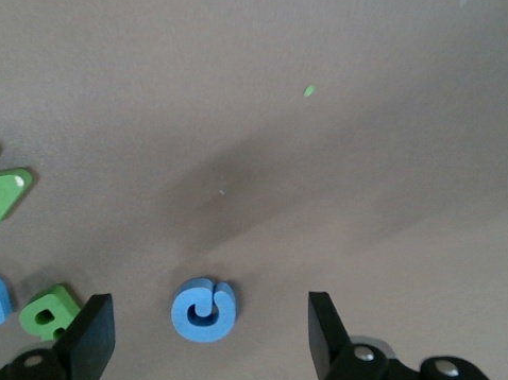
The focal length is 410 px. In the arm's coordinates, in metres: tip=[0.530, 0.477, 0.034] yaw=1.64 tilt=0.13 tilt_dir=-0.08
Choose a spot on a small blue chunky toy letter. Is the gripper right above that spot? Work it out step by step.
Small blue chunky toy letter: pixel (205, 308)
Going straight down, the gripper lands at: (215, 261)
Gap right in the image ≈ -0.004 m
Gap up in the image ≈ -0.020 m
Image right, in the arm's axes = (cos(yaw), sin(yaw)) = (cos(1.64), sin(1.64)) = (-0.069, 0.998)
Image up, in the arm's axes = (-sin(yaw), cos(yaw)) = (-0.998, -0.069)
Move = gap right × image right + gap up × image up = -0.004 × (-0.069, 0.998) + (-0.020) × (-0.998, -0.069) = (0.020, -0.003) m
Target = tip + move = (0.530, 0.477) + (0.020, -0.003) = (0.550, 0.474) m
Distance to move = √(0.020² + (-0.003)²) = 0.02022 m
Lined up (within 0.02 m)? 0.02022 ≥ 0.02, so no
